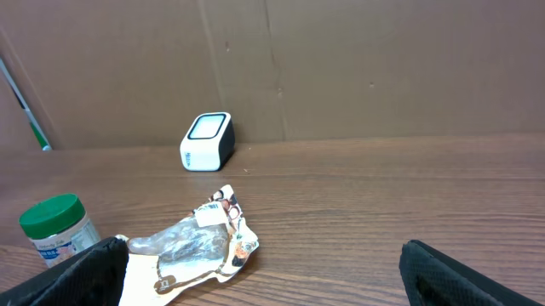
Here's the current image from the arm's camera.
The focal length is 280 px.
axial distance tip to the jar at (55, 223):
19.8 centimetres
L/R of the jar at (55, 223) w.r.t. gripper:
left
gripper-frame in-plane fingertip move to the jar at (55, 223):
left 26.7 centimetres, down 15.1 centimetres
